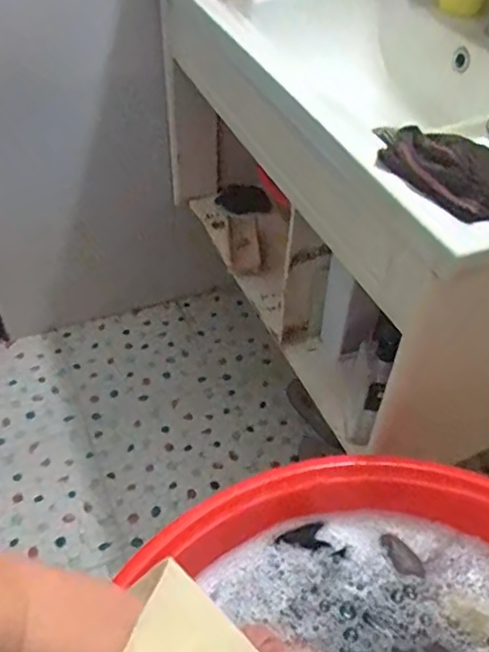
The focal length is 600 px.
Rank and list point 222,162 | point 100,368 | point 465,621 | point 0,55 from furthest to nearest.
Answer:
point 100,368
point 222,162
point 0,55
point 465,621

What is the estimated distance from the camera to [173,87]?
1151 millimetres

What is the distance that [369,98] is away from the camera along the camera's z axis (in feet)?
3.413

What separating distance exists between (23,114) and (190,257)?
558mm

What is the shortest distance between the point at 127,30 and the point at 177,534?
0.941 metres

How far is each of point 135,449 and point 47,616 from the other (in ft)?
3.216

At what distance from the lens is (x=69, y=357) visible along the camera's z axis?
142.4 centimetres

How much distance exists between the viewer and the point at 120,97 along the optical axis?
126.3 cm

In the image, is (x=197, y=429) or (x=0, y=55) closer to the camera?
(x=0, y=55)

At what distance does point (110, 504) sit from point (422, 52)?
3.213ft

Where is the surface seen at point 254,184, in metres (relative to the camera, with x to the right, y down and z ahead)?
(0.022, -0.304, 1.295)

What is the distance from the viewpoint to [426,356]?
635 mm

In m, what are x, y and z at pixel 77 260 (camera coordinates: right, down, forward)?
(-0.416, -0.163, 1.526)

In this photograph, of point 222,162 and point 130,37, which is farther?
point 222,162

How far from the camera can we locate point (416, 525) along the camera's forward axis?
579 millimetres

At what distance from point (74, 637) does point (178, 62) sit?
40.44 inches

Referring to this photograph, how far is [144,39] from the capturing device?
3.786ft

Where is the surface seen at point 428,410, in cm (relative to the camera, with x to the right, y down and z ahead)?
(23.4, 10.8, 75.4)

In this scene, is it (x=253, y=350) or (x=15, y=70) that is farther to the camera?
(x=253, y=350)

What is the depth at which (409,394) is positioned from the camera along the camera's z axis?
69.0 centimetres

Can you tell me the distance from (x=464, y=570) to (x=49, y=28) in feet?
3.388

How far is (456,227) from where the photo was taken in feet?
1.673

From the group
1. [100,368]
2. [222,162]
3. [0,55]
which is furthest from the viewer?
[100,368]
